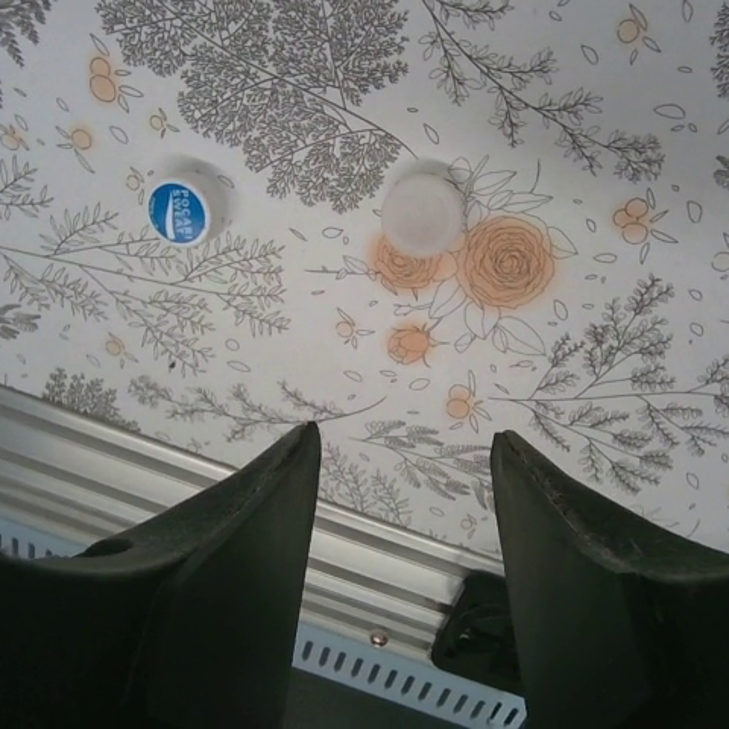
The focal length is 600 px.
- Tell me if the white cap at (422, 213) would slide into a 10 mm opening without touching the sides.
= no
- Along the viewing direction, how far away is the white cap at (422, 213)? [mm] Number only.
= 236
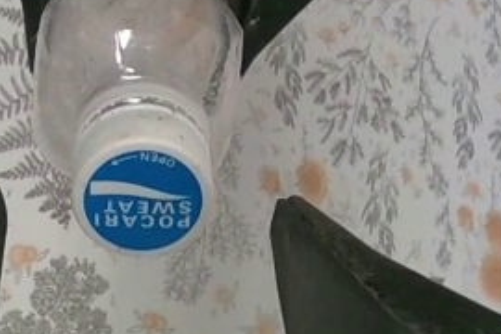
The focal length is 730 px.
- Along the viewing direction, how far away is the bottle at (138, 32)? [mm] Number only.
= 179
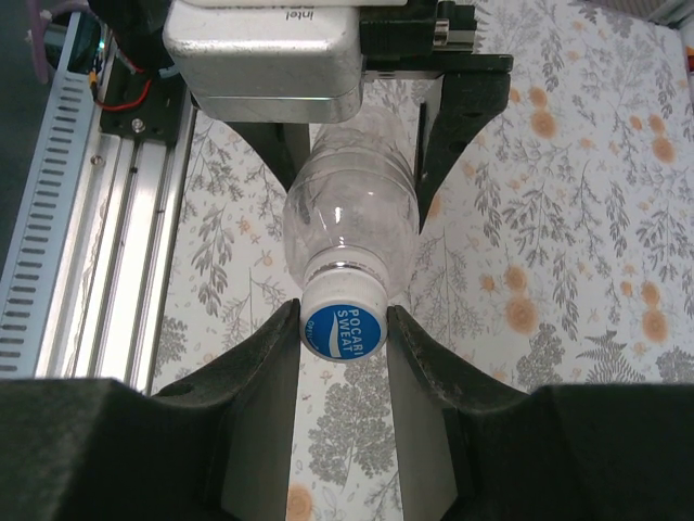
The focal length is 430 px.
- Along the viewing direction, how far away is the cap? [mm] Number only.
= 132
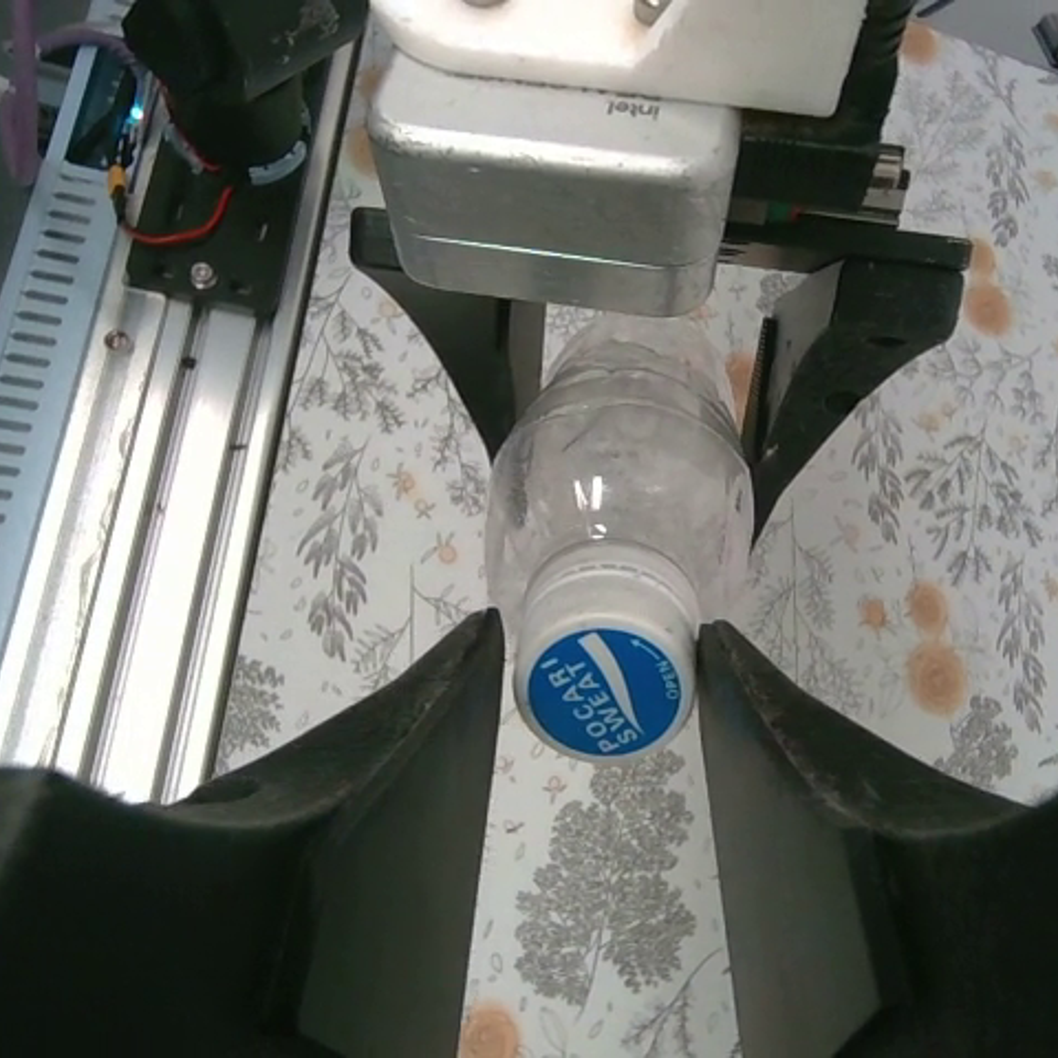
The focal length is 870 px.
- Along the viewing direction, how far away is the bottle? [mm] Number only.
= 164
